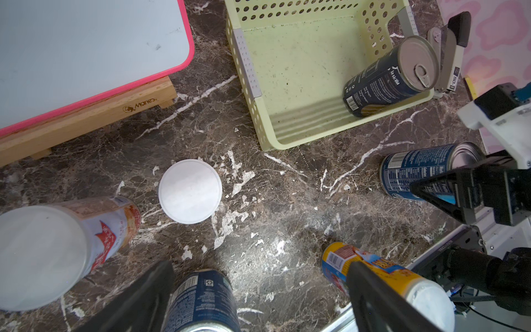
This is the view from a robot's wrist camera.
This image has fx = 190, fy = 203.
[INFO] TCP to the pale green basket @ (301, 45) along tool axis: 328 mm
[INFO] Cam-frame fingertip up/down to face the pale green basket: up
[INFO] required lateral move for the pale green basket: right
